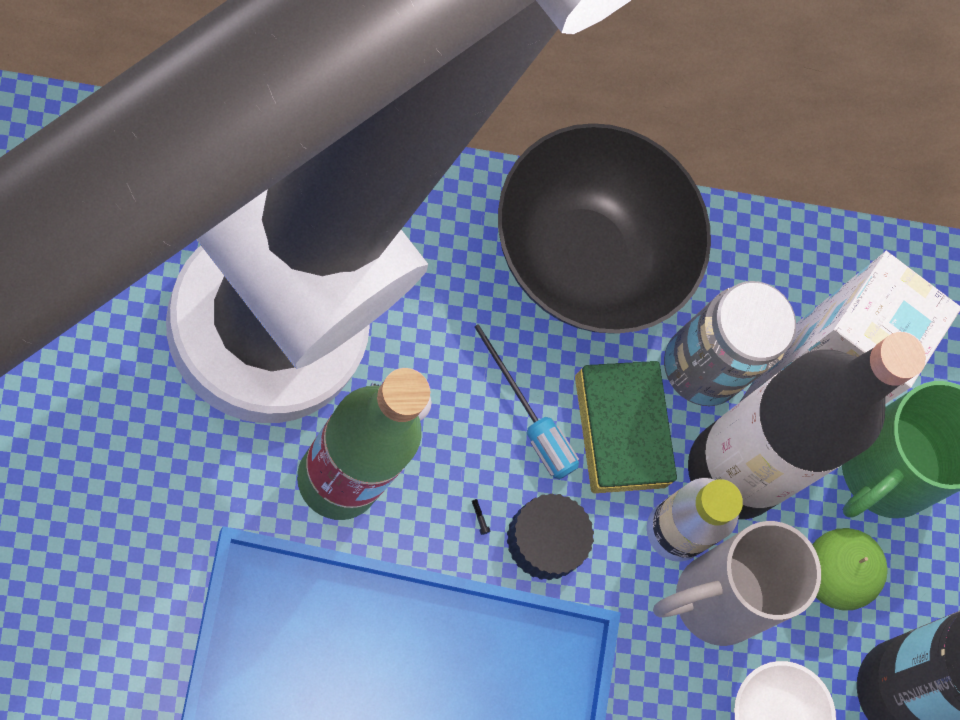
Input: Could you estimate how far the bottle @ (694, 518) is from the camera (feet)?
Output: 5.2 ft
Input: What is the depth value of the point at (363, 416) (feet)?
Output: 4.7 ft
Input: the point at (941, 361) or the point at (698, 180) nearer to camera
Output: The point at (941, 361)
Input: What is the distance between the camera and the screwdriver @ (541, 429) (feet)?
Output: 5.3 ft
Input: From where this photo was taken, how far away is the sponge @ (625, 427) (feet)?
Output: 5.4 ft
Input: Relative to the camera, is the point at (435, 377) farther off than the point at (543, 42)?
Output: Yes
